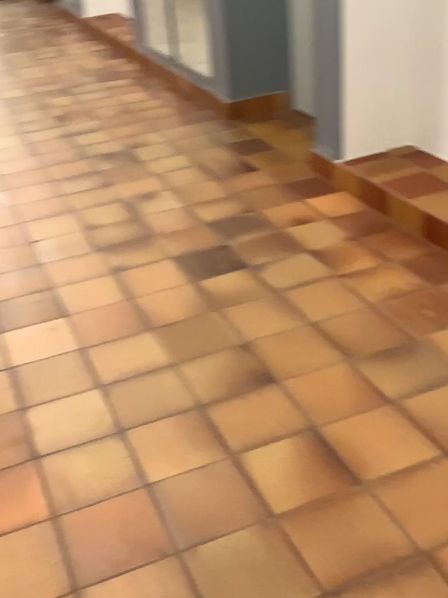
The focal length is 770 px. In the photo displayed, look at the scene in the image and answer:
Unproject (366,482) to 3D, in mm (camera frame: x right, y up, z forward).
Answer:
(361, -465, 1945)

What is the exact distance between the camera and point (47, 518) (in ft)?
6.32

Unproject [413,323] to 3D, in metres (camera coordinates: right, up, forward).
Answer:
(0.63, -0.08, 2.58)

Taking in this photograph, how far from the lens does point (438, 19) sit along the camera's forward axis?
3.45m

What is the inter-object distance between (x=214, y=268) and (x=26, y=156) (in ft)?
6.65

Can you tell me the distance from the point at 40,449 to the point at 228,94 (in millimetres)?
3239

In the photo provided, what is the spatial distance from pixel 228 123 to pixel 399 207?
1750 millimetres

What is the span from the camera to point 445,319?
2585 mm

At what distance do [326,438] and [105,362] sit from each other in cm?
82

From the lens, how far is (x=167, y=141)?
4573 mm

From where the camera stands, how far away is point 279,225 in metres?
3.39

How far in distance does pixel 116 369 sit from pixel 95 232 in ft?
3.82

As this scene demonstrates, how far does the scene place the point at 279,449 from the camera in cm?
209

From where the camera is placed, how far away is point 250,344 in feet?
8.40

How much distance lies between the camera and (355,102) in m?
3.57

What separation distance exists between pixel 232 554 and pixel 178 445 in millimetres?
432

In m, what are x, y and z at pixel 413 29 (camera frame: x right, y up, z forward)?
(0.86, 1.22, 3.55)

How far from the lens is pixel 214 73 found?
4805 millimetres
